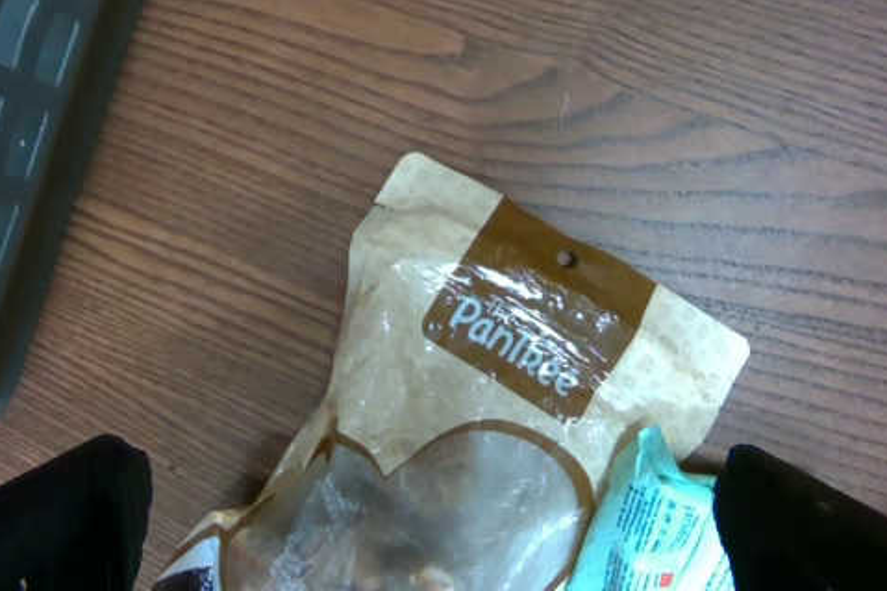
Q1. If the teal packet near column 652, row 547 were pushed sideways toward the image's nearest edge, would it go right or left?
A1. right

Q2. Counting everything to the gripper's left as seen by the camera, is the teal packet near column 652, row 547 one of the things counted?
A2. no

